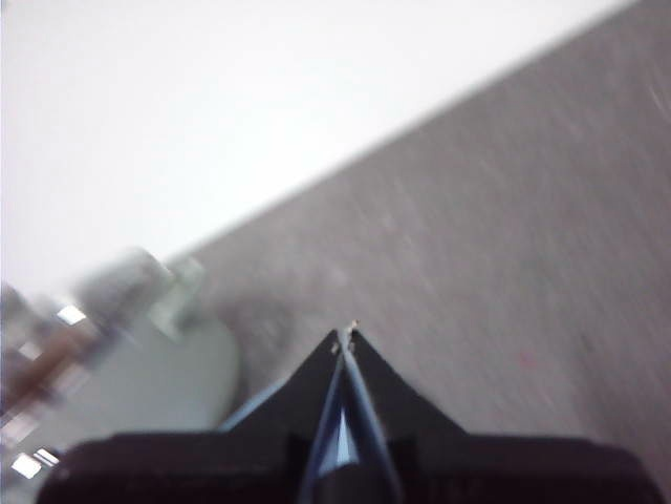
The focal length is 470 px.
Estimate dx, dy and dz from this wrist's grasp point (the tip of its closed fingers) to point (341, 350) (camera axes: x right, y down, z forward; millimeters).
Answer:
(-1, -2, -19)

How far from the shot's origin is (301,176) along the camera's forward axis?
0.811 m

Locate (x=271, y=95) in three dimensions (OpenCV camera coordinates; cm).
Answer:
(-11.2, -24.0, 73.0)

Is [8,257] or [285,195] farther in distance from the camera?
[8,257]

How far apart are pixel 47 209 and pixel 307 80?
1.807 ft

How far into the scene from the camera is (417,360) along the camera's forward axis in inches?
13.59

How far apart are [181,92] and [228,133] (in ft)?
0.295

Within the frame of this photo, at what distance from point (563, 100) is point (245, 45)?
0.438m

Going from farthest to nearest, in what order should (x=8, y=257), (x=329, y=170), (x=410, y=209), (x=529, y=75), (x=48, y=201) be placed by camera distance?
1. (x=8, y=257)
2. (x=48, y=201)
3. (x=329, y=170)
4. (x=529, y=75)
5. (x=410, y=209)

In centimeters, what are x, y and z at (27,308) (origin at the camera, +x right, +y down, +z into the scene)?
(-29.5, 5.4, 44.4)

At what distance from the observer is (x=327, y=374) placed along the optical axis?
0.331ft

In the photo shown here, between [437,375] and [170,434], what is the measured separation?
28.6cm

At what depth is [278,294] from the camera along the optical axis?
554 millimetres

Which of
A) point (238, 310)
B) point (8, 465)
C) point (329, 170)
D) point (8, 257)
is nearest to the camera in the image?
point (8, 465)

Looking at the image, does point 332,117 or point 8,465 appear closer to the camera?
point 8,465

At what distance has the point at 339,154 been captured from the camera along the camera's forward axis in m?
0.783

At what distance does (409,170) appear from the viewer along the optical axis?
0.627 metres

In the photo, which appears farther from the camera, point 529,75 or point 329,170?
point 329,170

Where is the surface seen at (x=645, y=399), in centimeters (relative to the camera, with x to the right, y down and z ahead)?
(15.1, 7.5, 23.8)

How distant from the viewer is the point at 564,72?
592mm

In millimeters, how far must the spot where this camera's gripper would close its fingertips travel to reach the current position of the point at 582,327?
215

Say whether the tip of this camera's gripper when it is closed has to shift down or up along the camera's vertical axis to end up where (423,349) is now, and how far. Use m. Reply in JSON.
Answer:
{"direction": "down", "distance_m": 0.048}

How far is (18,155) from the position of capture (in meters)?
0.816

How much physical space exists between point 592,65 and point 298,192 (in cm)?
46.9

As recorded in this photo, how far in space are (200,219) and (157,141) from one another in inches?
6.30

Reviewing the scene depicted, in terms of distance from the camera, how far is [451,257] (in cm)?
42.1

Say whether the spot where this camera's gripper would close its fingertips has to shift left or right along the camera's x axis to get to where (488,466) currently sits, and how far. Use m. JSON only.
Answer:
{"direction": "right", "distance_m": 0.016}
